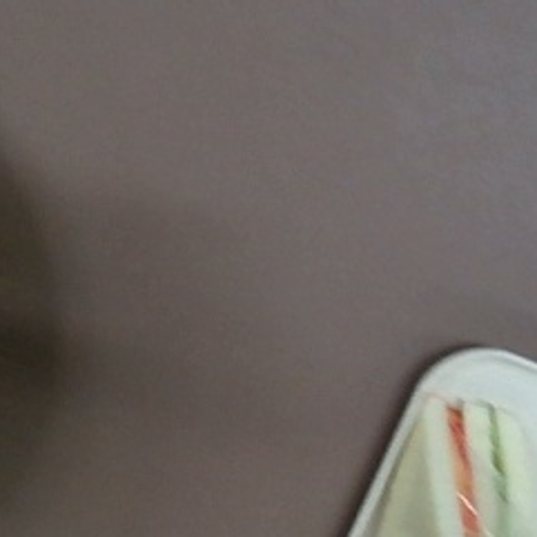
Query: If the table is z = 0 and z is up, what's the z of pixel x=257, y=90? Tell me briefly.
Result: Pixel x=257, y=90 is 0.0 inches above the table.
